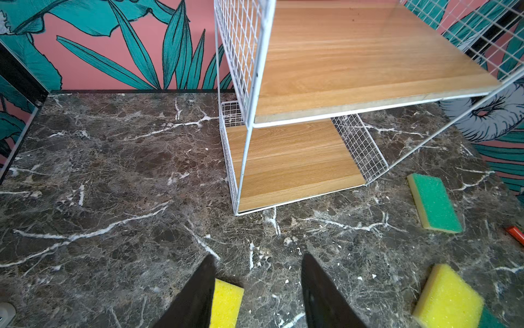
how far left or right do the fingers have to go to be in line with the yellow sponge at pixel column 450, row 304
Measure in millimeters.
Right 322 mm.
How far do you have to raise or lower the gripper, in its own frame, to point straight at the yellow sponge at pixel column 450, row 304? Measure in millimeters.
Down 250 mm.
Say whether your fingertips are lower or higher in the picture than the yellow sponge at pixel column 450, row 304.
Higher.
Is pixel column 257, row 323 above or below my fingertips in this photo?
Below.
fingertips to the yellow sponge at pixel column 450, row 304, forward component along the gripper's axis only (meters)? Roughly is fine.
0.11 m.
